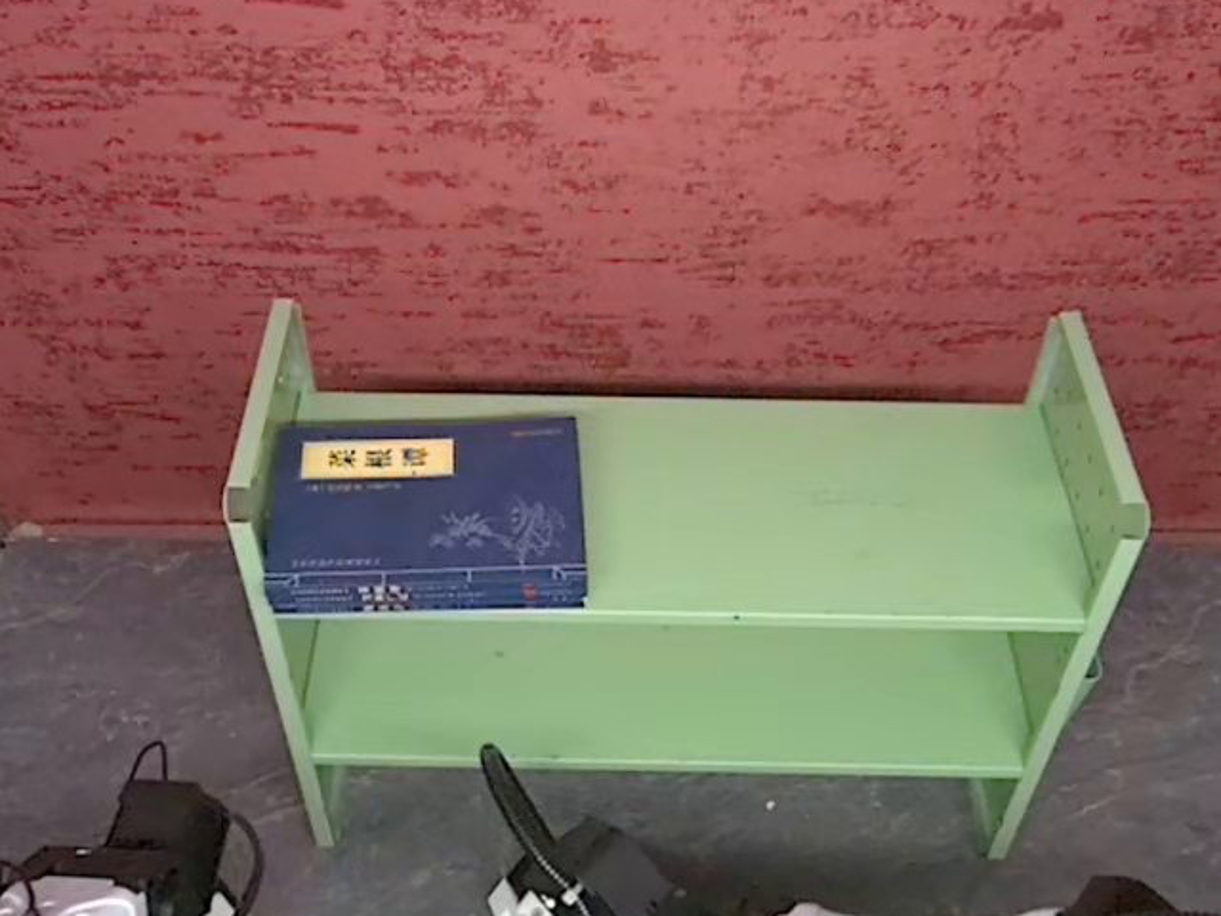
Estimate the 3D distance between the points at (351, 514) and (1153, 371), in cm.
69.0
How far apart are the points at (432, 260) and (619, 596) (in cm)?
37.7
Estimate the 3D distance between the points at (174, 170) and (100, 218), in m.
0.077
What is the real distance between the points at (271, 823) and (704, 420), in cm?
44.1
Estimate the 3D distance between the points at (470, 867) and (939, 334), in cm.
55.8
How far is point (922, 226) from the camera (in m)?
1.019
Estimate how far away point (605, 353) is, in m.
1.113
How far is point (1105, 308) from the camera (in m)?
1.078
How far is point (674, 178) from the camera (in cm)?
98.3
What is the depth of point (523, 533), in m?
0.811
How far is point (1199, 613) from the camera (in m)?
1.188
